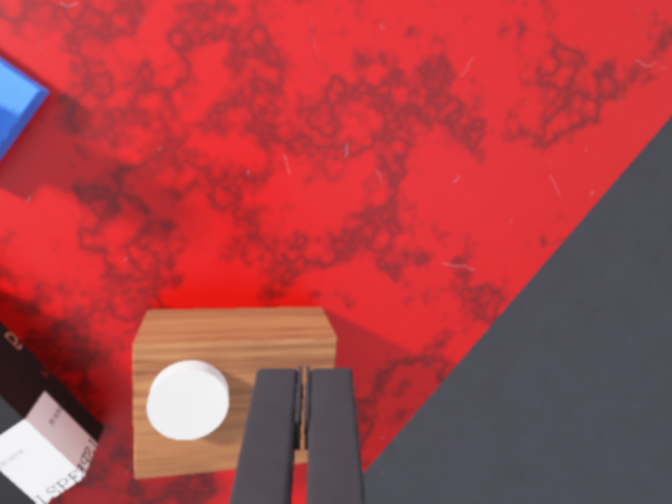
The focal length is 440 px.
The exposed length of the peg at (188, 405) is 6mm.
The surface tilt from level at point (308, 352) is 0°.
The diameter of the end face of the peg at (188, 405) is 27mm.
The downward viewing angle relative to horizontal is 69°.
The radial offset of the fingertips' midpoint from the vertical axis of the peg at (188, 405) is 45mm.
